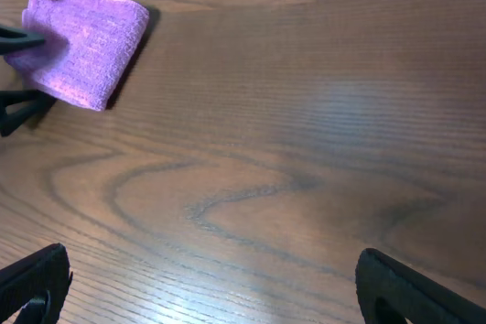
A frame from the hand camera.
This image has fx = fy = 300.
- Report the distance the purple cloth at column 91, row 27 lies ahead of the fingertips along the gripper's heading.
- 29.6 centimetres
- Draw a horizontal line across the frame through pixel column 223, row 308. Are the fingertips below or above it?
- Above
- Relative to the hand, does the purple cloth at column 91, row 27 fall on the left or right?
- Left
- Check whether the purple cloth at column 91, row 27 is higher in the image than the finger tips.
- Yes
